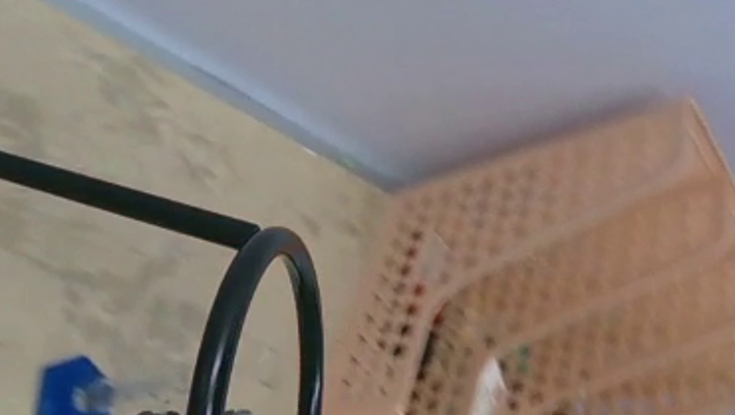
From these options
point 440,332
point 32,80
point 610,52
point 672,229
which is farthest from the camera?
point 440,332

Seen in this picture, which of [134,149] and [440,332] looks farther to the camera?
[440,332]

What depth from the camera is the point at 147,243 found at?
0.576 meters

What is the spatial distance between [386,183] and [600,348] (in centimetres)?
24.1

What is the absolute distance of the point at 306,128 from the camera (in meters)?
0.747

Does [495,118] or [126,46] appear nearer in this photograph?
[126,46]

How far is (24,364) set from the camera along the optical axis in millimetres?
476

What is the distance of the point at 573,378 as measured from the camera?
76.3 centimetres

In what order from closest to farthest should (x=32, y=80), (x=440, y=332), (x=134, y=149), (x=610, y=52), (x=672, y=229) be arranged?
(x=32, y=80) → (x=134, y=149) → (x=610, y=52) → (x=672, y=229) → (x=440, y=332)

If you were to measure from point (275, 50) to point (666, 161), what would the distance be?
0.295 m

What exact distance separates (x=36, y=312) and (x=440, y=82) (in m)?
0.360

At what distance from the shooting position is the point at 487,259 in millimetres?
680

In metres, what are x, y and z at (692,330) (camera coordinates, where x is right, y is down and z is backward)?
(0.263, 0.103, -0.736)

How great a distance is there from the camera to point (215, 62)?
667 millimetres

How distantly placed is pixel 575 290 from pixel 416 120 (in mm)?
192

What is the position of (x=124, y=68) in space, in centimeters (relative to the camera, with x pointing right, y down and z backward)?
(-17.4, -9.9, -60.1)

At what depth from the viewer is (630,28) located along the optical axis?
2.074 ft

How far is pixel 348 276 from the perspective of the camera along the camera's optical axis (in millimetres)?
746

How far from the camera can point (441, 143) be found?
780 mm

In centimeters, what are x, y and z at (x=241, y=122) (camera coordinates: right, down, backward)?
(-10.3, -6.8, -68.8)

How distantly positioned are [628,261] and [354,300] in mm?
222

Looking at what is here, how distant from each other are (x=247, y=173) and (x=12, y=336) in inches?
9.88

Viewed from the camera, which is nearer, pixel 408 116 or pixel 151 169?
pixel 151 169
